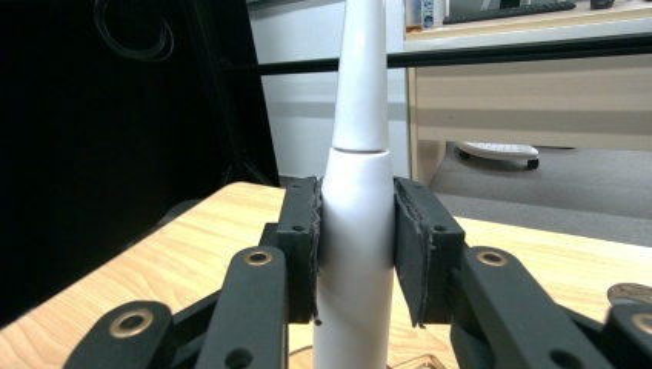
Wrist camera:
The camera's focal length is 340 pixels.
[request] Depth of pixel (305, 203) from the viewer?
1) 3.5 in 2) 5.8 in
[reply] 1) 3.5 in
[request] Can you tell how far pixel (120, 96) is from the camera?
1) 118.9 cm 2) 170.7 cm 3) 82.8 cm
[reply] 1) 118.9 cm
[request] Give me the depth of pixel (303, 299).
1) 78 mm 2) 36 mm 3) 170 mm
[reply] 1) 78 mm
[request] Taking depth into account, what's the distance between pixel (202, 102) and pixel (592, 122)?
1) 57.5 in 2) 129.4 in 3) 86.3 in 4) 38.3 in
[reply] 1) 57.5 in
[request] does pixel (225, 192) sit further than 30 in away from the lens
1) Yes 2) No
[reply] 2) No
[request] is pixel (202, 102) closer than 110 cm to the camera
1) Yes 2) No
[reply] 2) No
